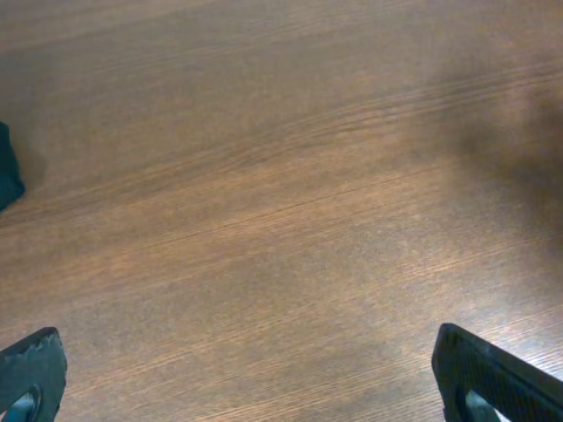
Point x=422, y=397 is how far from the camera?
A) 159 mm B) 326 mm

B

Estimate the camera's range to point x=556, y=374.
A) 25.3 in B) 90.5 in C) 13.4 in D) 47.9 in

C

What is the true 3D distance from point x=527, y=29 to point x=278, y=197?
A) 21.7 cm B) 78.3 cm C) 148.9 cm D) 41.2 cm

D

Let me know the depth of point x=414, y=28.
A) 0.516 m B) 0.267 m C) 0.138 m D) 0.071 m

A

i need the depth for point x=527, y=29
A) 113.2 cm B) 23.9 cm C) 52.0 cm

C

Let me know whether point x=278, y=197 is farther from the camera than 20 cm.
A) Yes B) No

A

